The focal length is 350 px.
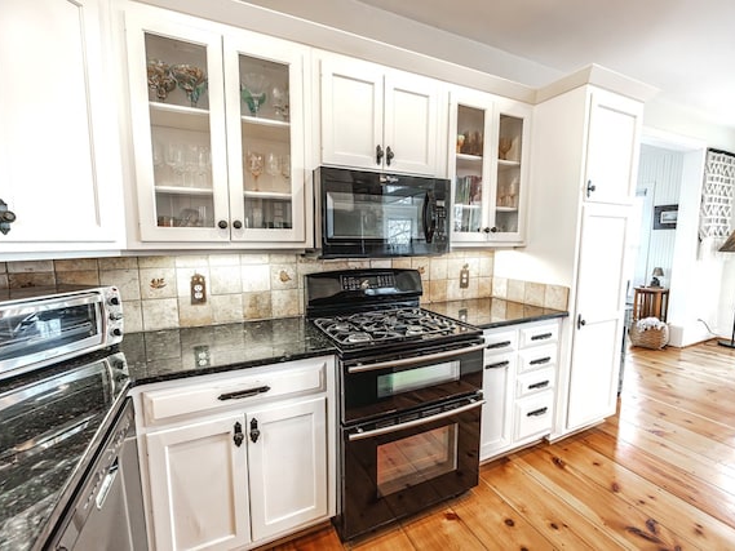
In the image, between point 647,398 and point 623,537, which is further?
point 647,398

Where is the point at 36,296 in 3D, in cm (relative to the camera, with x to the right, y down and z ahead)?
(-111, 7, 120)

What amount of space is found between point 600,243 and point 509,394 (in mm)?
1100

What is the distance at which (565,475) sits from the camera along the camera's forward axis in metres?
2.06

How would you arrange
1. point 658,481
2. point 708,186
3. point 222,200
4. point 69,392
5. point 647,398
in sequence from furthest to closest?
point 708,186
point 647,398
point 658,481
point 222,200
point 69,392

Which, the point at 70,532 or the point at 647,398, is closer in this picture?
the point at 70,532

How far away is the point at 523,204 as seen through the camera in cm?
235

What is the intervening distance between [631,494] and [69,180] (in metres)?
3.02

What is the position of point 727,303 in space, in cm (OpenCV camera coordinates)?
(482, 38, 457)

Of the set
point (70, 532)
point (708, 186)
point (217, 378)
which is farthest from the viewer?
point (708, 186)

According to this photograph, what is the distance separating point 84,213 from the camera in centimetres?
132

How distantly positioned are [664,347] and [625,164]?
340cm

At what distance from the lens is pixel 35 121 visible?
1181 millimetres

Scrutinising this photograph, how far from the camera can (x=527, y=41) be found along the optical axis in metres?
2.41

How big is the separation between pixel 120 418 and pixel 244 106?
4.43 ft

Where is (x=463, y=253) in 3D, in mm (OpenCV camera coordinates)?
(706, -161, 2569)

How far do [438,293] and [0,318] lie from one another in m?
2.15

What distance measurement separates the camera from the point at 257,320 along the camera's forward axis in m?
1.96

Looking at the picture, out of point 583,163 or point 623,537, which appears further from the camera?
point 583,163

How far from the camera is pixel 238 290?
1915 millimetres

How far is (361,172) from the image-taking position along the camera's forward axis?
5.57 ft

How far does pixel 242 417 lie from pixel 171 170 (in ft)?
3.58

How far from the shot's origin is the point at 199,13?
1464 millimetres
